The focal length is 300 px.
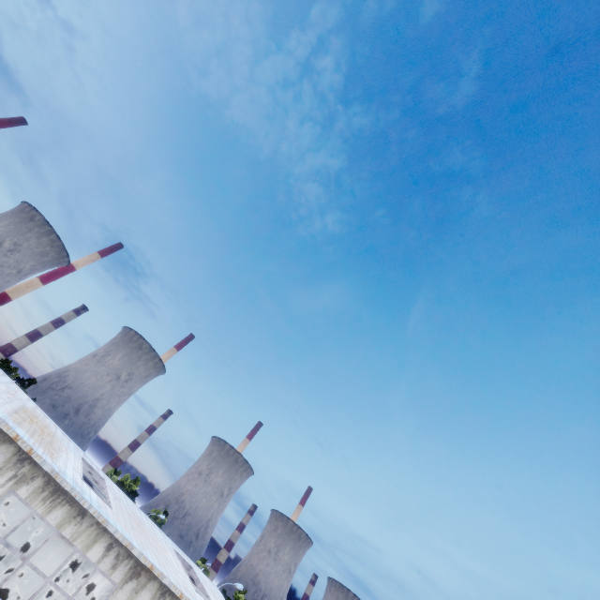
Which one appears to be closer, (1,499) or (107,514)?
(1,499)

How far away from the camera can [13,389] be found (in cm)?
1545

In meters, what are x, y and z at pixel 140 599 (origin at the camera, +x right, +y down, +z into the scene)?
(-6.41, 12.02, 12.04)

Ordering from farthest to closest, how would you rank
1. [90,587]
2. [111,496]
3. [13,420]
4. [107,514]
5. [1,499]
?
[90,587] > [111,496] > [107,514] > [13,420] > [1,499]

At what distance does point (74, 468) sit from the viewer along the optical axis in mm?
13523

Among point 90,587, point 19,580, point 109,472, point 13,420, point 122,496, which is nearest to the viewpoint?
point 13,420

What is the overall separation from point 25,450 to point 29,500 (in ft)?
5.92

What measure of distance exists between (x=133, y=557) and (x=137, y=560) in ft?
0.69

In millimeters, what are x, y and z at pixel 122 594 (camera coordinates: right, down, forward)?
(-6944, 11525, 11727)

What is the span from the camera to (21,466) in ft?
35.4

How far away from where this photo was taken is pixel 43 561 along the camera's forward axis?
21516 mm

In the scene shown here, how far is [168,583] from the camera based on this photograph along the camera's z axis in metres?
12.4

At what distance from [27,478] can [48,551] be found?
59.7 ft

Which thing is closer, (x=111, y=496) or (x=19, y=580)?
(x=111, y=496)

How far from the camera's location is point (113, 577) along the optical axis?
11688 mm

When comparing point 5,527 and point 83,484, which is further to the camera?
point 5,527

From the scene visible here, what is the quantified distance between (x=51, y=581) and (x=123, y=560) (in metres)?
2.26

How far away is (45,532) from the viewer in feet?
71.9

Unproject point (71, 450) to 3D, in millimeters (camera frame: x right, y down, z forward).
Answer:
(-12050, 7943, 15836)

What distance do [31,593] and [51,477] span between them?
19.1 m

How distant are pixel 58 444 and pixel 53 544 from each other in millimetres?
14888

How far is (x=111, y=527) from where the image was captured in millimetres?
11680

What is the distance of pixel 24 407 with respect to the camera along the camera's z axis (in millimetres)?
14523
